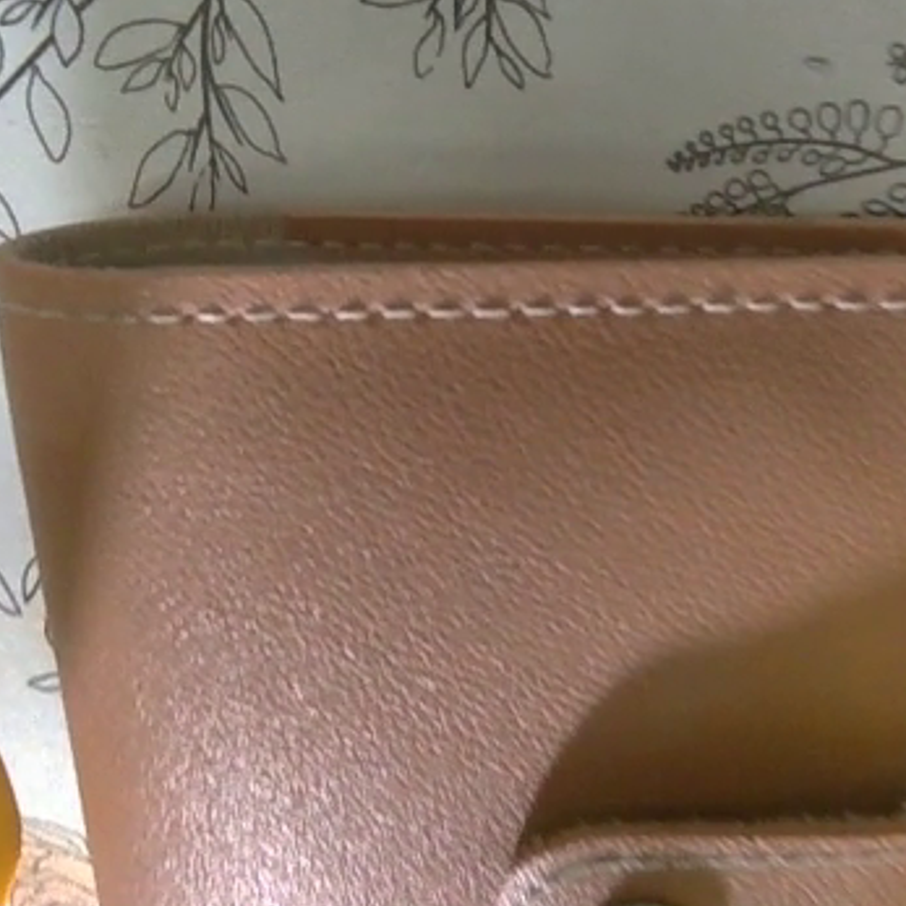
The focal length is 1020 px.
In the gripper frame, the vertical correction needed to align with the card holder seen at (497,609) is 28 mm up.
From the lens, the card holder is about 72 mm away.
